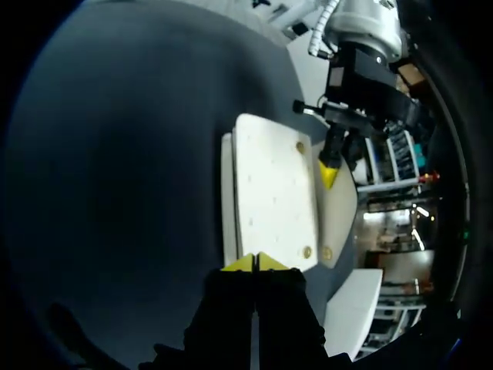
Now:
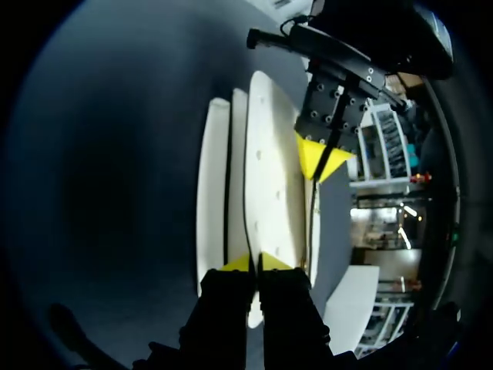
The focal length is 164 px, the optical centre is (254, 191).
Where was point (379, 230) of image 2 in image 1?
[392, 233]
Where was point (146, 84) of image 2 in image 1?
[159, 133]
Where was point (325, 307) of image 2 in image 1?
[325, 310]
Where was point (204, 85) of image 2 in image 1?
[204, 128]
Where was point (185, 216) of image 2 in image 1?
[195, 229]
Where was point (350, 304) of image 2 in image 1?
[350, 306]
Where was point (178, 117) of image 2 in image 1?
[186, 158]
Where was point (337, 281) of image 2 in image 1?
[340, 285]
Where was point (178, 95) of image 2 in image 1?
[184, 140]
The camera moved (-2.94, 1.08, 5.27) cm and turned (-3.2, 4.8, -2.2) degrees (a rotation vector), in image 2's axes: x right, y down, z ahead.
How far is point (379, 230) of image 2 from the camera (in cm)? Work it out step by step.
Match in image 1: (392, 233)
Lens distortion: too large to triangulate
Estimated depth: about 284.5 cm
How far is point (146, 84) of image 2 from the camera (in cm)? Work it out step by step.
Match in image 1: (159, 133)
Lens distortion: too large to triangulate
Estimated depth: about 9.6 cm
